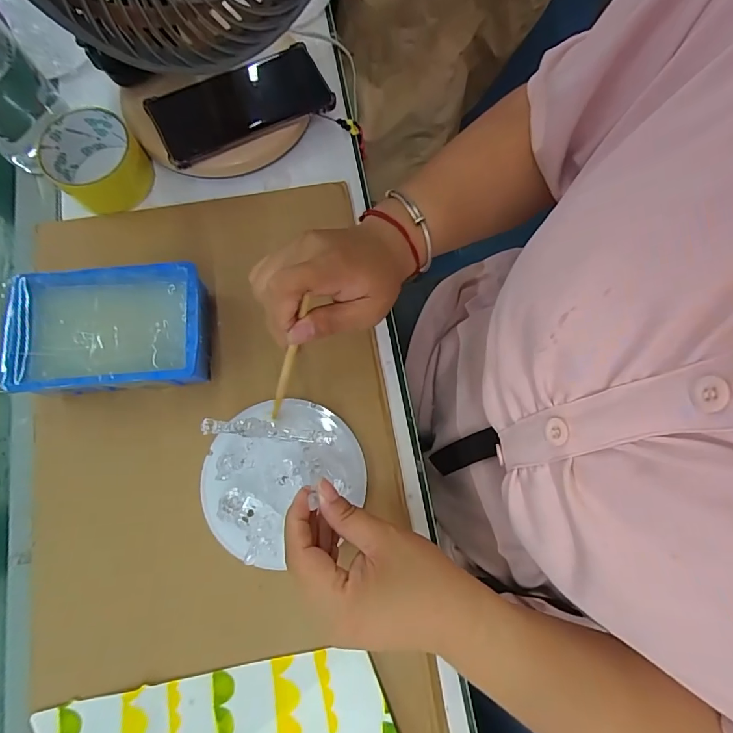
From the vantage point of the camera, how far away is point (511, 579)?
405 millimetres

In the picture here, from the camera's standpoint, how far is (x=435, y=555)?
250 millimetres

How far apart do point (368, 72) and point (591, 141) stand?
2.362 ft

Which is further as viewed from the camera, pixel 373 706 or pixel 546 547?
pixel 373 706

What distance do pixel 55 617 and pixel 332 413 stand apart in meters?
0.26

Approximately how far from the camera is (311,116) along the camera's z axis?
0.42 m

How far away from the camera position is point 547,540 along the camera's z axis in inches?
9.68

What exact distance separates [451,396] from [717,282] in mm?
267

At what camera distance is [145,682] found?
315 mm

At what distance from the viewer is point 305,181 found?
1.451 ft

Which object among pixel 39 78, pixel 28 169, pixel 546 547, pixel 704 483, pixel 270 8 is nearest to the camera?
pixel 704 483

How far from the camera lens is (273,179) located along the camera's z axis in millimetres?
429

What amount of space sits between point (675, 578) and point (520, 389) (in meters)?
0.12

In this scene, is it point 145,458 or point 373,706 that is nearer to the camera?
point 373,706

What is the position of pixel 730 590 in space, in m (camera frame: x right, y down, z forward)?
(0.141, 0.087, 0.167)

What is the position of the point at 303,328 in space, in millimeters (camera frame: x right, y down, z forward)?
(-39, -23, 263)

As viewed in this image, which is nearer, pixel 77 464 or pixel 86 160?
pixel 77 464

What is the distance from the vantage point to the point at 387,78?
0.85 m

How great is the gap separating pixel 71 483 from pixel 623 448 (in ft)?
1.35

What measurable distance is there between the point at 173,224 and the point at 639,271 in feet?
1.26

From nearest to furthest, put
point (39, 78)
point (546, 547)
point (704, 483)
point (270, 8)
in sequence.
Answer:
1. point (704, 483)
2. point (546, 547)
3. point (270, 8)
4. point (39, 78)

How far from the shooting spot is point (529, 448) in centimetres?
25.5

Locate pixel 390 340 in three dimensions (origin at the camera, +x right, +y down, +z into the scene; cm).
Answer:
(2.2, -2.3, 38.7)
